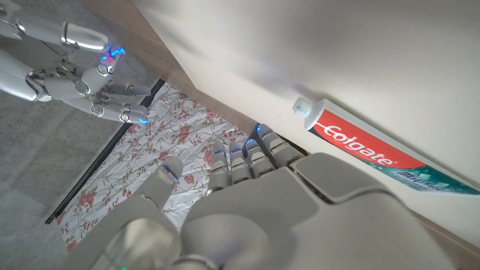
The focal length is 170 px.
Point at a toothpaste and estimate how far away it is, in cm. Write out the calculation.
Position in the image: (375, 153)
Endpoints: (376, 168), (393, 138)
Size in the image = sqrt((393 - 376)**2 + (168 - 138)**2) = 34 px
Actual size ~ 3.5 cm
Depth = focal length * actual size / size in the image = 170 * 3.5 / 34 = 17.5 cm
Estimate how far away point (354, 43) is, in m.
0.124
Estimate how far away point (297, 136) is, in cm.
33.0
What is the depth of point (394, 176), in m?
0.190
